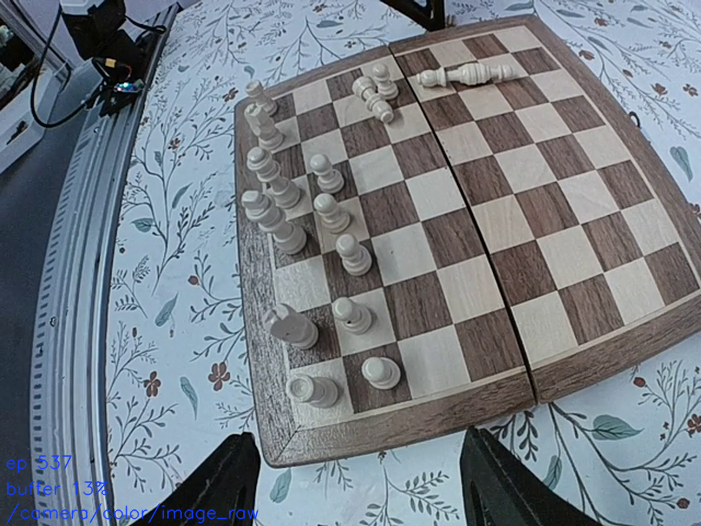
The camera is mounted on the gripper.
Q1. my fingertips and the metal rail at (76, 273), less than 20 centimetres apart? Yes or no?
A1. no

